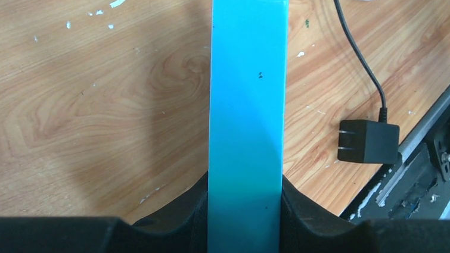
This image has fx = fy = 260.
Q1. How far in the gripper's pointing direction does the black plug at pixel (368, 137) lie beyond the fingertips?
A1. 5.1 centimeters

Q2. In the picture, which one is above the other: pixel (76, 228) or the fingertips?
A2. the fingertips

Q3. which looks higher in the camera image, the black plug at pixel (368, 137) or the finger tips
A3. the black plug at pixel (368, 137)

